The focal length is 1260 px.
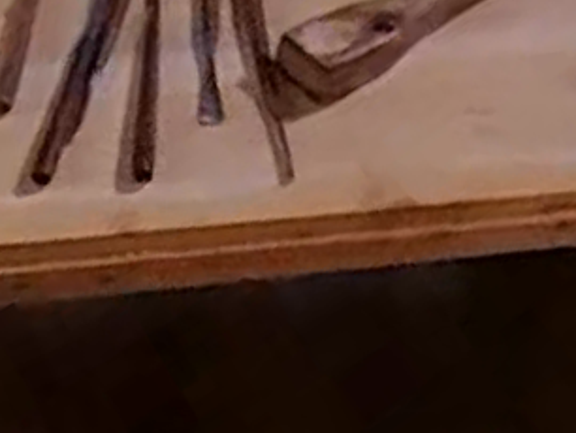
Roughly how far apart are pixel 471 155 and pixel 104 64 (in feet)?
1.087

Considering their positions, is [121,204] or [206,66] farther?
[206,66]

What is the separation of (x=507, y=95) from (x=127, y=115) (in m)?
0.365

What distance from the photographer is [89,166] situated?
3.341ft

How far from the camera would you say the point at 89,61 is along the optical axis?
3.601ft

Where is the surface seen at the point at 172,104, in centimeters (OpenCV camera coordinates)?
(-9.8, -9.6, 107.3)

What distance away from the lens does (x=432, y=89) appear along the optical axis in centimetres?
117.6

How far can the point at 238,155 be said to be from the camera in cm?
104.7

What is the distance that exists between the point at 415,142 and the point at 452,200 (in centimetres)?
6.8

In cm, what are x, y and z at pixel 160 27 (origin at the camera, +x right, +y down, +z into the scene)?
(-11.4, -17.1, 113.5)

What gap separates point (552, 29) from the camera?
128.2cm

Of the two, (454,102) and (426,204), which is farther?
(454,102)

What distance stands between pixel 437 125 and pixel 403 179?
92 millimetres

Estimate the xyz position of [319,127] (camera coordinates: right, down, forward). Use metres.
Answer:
(0.026, -0.076, 1.081)

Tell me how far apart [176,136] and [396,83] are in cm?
23.0

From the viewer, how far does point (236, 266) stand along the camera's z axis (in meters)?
0.994

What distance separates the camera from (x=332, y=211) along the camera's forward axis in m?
1.025

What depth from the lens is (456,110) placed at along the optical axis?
1.169 m

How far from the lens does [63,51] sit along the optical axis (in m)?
1.095

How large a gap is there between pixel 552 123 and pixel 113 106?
1.328 ft

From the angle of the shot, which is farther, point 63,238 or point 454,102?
point 454,102
